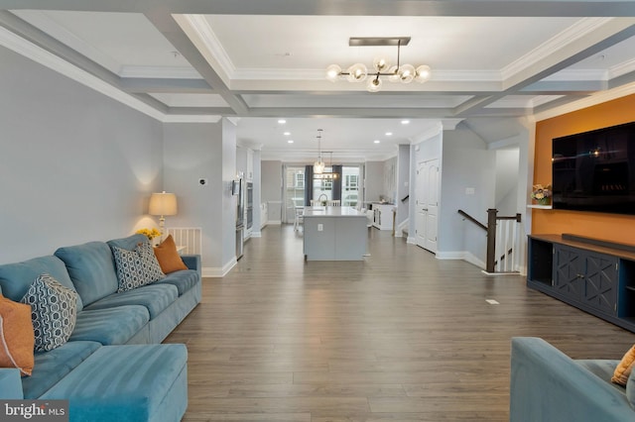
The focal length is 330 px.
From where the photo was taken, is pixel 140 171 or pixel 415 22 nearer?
pixel 415 22

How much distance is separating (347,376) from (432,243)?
18.6 feet

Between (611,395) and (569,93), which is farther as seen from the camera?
(569,93)

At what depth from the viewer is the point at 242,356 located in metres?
2.89

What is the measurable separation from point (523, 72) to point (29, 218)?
16.6 ft

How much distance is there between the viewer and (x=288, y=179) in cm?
1378

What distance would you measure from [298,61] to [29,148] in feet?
8.79

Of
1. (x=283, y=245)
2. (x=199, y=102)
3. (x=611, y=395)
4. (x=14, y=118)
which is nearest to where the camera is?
(x=611, y=395)

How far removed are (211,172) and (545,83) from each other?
490 cm

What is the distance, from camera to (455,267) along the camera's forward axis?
20.3 ft

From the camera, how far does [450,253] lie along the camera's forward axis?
7008 mm

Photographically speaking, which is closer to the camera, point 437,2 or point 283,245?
point 437,2

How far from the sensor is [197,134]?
5.53 metres

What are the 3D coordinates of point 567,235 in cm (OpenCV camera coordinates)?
(350, 34, 463)

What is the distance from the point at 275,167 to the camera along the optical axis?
43.2 feet

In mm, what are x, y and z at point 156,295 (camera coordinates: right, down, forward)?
(-1496, 787, 3059)

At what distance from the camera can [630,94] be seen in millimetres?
3908

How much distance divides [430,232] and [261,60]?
570 centimetres

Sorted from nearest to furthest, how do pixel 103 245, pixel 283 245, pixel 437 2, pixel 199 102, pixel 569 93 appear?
pixel 437 2, pixel 103 245, pixel 569 93, pixel 199 102, pixel 283 245

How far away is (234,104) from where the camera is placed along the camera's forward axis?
4.66 metres

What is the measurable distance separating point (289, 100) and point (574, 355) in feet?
15.2

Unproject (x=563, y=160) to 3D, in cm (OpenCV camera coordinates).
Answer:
(347, -71, 466)

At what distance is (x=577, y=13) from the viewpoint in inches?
87.1
